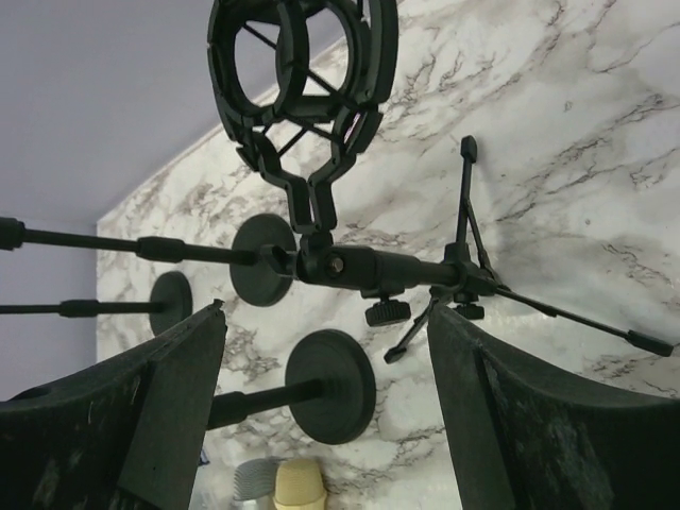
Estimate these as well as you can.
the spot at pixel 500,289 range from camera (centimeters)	27
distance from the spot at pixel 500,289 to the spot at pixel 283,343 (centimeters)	27
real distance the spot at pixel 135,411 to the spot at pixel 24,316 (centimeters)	90
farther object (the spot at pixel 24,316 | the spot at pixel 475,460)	spot at pixel 24,316
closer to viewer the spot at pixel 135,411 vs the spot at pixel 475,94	spot at pixel 135,411
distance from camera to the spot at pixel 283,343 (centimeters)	47
